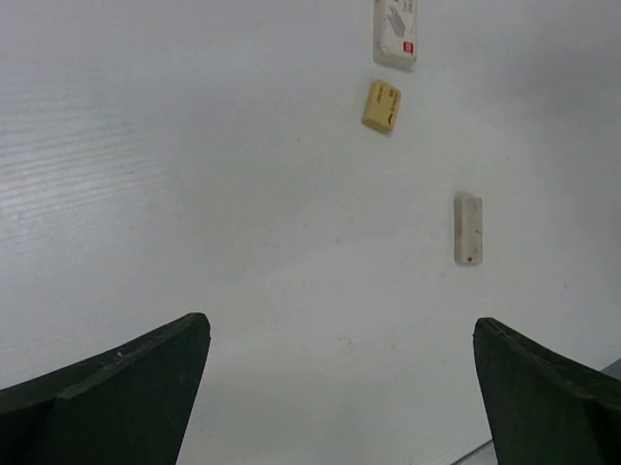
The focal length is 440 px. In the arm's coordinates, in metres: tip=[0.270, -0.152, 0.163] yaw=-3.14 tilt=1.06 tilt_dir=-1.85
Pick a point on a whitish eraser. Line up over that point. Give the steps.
Whitish eraser: at (390, 54)
Going straight down, the gripper lands at: (242, 323)
Error right in the image: about 0.097 m
Error up in the image: about 0.200 m
Image right, in the arm's axes = (cos(yaw), sin(yaw)) = (cos(-3.14), sin(-3.14)) = (-1.000, -0.002)
Image up, in the arm's axes = (-sin(yaw), cos(yaw)) = (0.002, -1.000)
Move = error right * image right + error up * image up = 0.097 * (-1.000, -0.002) + 0.200 * (0.002, -1.000) = (-0.097, -0.200) m
Target = tip + move = (0.270, -0.152) + (-0.097, -0.200) = (0.173, -0.352) m
Length of the move = sqrt((-0.097)^2 + (-0.200)^2) = 0.222 m
Lined up before the move (within 0.02 m)? 0.222 >= 0.02, so no
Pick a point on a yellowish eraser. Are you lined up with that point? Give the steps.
Yellowish eraser: at (383, 101)
Going straight down, the gripper lands at: (242, 323)
Error right in the image: about 0.092 m
Error up in the image: about 0.162 m
Image right, in the arm's axes = (cos(yaw), sin(yaw)) = (cos(-3.14), sin(-3.14)) = (-1.000, -0.002)
Image up, in the arm's axes = (-sin(yaw), cos(yaw)) = (0.002, -1.000)
Move = error right * image right + error up * image up = 0.092 * (-1.000, -0.002) + 0.162 * (0.002, -1.000) = (-0.092, -0.162) m
Target = tip + move = (0.270, -0.152) + (-0.092, -0.162) = (0.178, -0.314) m
Length of the move = sqrt((-0.092)^2 + (-0.162)^2) = 0.186 m
Lined up (within 0.02 m)? 0.186 >= 0.02, so no
